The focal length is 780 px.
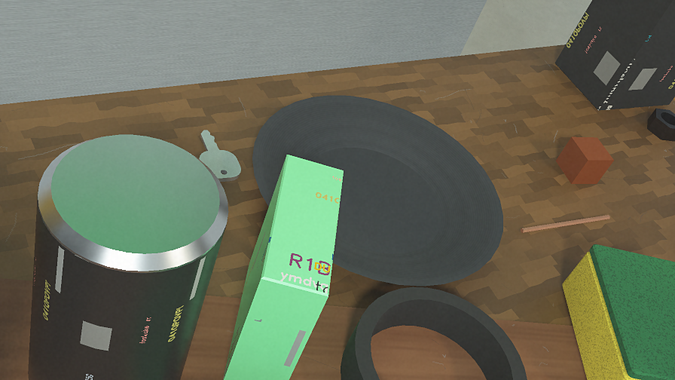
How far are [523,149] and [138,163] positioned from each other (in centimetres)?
37.0

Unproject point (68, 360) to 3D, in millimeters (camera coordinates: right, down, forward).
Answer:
(-101, 64, 293)

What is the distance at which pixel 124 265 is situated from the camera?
25.3 cm

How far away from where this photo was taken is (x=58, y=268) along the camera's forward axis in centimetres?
26.3

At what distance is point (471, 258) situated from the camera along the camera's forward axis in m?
0.459

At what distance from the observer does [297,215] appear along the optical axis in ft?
1.125

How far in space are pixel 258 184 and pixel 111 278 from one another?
0.194 meters

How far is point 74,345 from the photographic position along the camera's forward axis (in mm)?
286

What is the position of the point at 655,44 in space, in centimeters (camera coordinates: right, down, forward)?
(25.4, -11.7, 62.0)

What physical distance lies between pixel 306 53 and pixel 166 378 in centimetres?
54.1

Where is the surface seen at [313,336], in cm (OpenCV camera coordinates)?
(-1.2, 7.6, 40.4)

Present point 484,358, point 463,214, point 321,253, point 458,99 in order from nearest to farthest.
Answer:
point 321,253
point 484,358
point 463,214
point 458,99

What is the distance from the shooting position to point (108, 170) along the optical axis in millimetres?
276

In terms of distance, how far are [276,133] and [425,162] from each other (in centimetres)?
10.6

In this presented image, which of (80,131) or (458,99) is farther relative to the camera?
(458,99)

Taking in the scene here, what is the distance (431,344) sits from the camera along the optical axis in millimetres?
424

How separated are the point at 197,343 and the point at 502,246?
21.6cm

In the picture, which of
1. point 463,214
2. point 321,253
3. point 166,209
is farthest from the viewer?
point 463,214

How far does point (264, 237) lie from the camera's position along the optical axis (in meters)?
0.360

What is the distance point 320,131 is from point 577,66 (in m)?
0.281

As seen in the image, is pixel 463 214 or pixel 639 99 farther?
pixel 639 99

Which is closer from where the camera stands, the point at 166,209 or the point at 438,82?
the point at 166,209

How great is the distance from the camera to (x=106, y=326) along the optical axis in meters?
0.274
